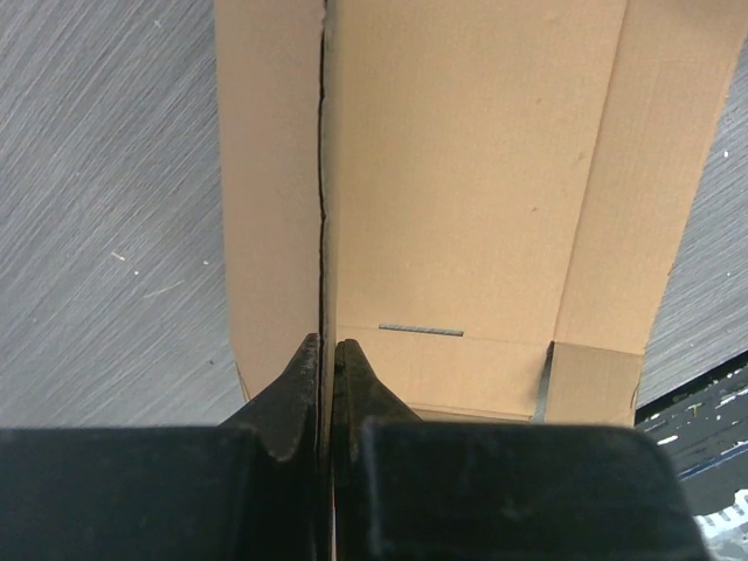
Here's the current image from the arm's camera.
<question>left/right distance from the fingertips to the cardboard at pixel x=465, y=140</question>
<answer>Right 8.4 centimeters</answer>
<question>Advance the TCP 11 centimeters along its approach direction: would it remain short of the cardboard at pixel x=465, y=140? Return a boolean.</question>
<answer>True</answer>
